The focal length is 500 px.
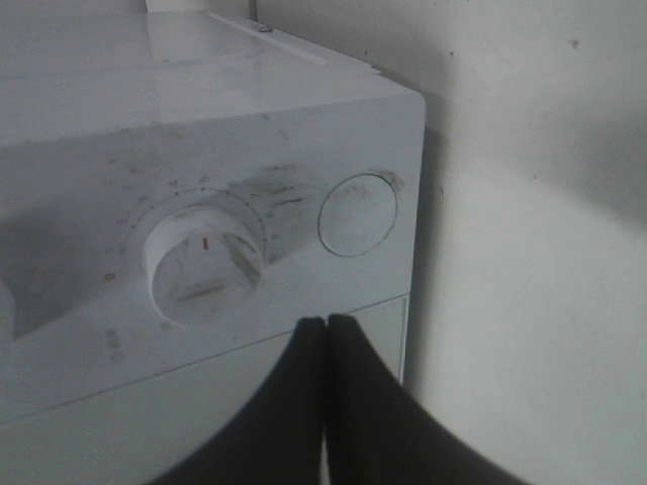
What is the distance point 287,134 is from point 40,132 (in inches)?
2.87

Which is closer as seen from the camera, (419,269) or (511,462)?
(511,462)

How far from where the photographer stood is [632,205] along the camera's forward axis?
145 millimetres

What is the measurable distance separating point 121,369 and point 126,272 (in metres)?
0.040

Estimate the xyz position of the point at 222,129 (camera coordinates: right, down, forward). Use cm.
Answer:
(-3.2, -3.0, 16.1)

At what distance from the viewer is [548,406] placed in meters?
0.190

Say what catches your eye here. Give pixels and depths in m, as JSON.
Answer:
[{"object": "round button", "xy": [356, 214], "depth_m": 0.198}]

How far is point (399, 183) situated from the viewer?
0.662ft

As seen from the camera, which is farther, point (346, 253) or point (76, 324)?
point (346, 253)

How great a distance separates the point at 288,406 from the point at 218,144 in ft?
0.338

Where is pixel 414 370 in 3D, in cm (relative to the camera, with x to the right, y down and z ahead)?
(5.0, 8.0, 27.5)

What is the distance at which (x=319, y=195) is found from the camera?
187 mm

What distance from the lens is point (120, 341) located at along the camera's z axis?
6.90 inches

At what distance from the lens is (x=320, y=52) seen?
26.0cm

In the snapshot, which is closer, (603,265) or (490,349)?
(603,265)

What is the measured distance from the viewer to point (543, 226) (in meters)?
0.176

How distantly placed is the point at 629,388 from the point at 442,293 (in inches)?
3.63

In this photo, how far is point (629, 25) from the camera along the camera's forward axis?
13.6cm
